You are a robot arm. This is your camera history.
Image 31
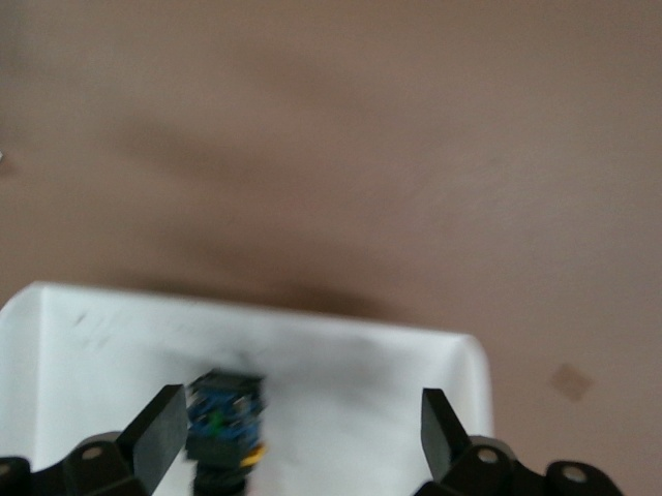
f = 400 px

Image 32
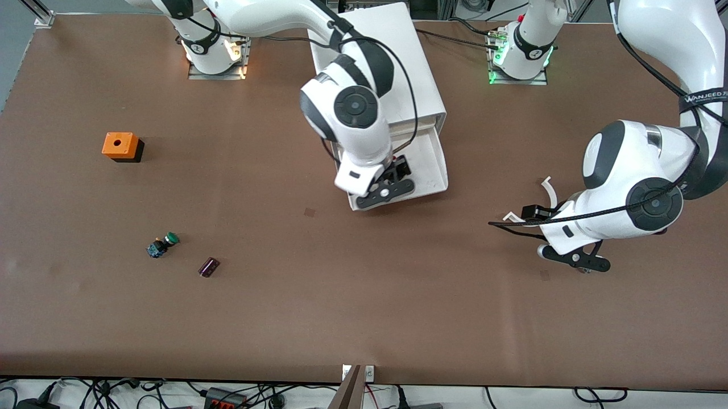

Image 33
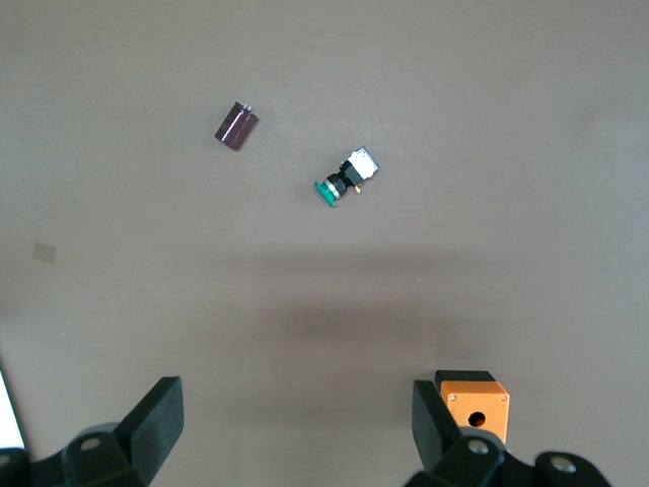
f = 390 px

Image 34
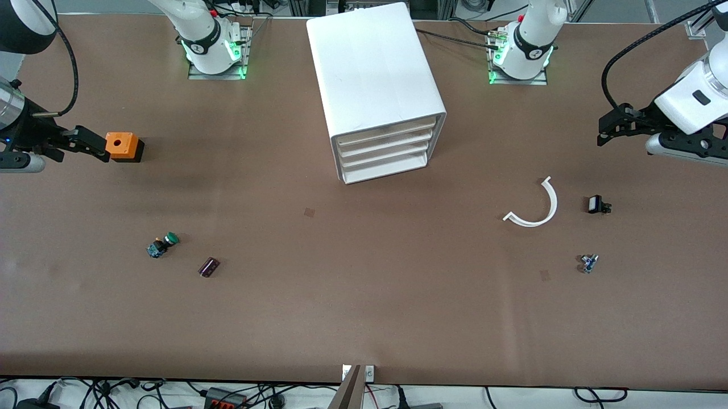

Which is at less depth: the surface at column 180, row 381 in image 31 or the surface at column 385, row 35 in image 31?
The surface at column 180, row 381 in image 31
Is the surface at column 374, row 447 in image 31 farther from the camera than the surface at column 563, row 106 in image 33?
No
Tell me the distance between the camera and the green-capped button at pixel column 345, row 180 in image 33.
490 millimeters
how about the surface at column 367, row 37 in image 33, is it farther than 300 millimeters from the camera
Yes
